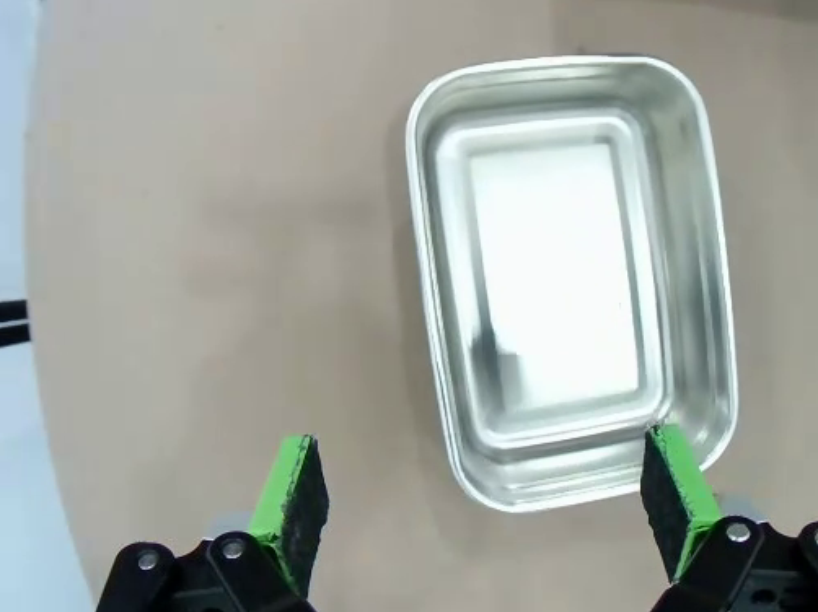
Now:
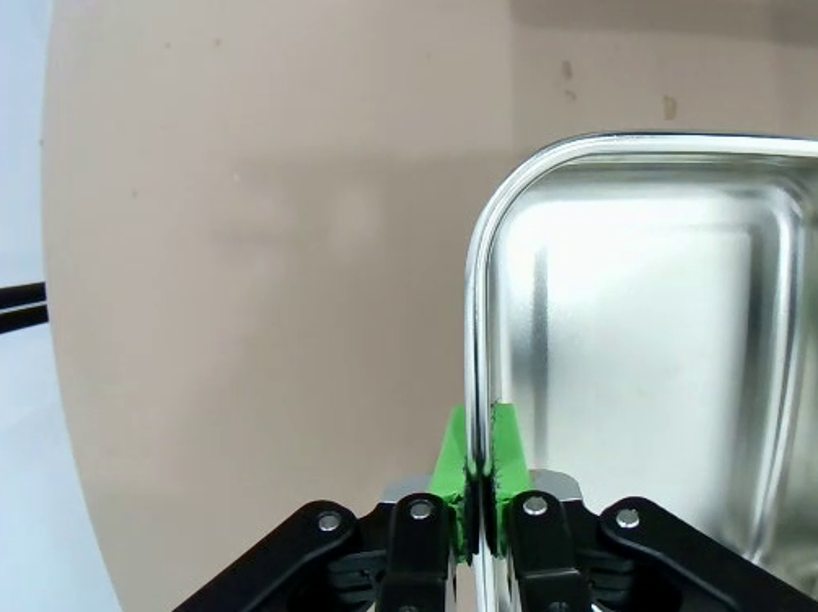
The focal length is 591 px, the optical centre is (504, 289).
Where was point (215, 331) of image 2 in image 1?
[210, 335]
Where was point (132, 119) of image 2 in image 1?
[122, 109]
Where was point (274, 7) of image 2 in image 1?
out of view
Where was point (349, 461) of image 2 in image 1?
[358, 473]
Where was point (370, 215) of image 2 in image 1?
[379, 206]
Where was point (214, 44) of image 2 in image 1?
[211, 30]
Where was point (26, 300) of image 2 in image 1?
[4, 319]
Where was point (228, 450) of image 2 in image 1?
[225, 465]
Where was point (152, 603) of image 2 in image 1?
out of view
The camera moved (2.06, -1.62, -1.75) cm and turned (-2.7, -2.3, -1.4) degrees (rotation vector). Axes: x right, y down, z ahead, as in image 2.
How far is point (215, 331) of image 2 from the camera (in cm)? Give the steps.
Same point in image 1: (210, 335)
Lens distortion: too large to triangulate
Depth by eye ≈ 29.6 cm
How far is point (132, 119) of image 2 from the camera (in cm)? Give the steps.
Same point in image 1: (122, 109)
Lens distortion: too large to triangulate
Depth by eye ≈ 27.8 cm
